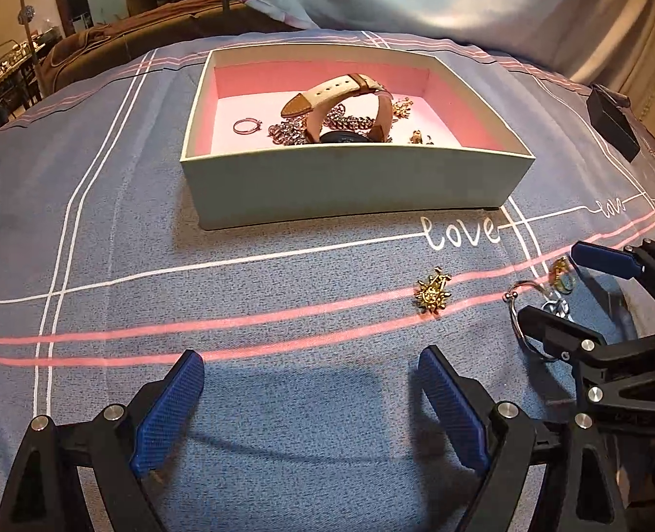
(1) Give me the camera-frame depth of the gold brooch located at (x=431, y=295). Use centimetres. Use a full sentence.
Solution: From the look of it, the gold brooch located at (x=431, y=295) is 14.2 centimeters from the camera.
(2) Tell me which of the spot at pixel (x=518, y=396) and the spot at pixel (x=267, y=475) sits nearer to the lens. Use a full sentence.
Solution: In the comparison between the spot at pixel (x=518, y=396) and the spot at pixel (x=267, y=475), the closer to the camera is the spot at pixel (x=267, y=475).
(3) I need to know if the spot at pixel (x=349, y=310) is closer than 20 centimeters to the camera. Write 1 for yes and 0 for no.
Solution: 1
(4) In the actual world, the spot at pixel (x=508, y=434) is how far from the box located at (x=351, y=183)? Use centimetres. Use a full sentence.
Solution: The 3D distance between the spot at pixel (x=508, y=434) and the box located at (x=351, y=183) comes to 12.5 centimeters.
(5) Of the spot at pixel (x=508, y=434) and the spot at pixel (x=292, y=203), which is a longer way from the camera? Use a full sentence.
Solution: Ranking the spot at pixel (x=508, y=434) and the spot at pixel (x=292, y=203) by depth, the farther comes out as the spot at pixel (x=292, y=203).
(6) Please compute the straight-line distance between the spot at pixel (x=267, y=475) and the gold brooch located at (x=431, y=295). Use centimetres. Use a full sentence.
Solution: A string stretched from the spot at pixel (x=267, y=475) to the gold brooch located at (x=431, y=295) would measure 11.1 centimeters.
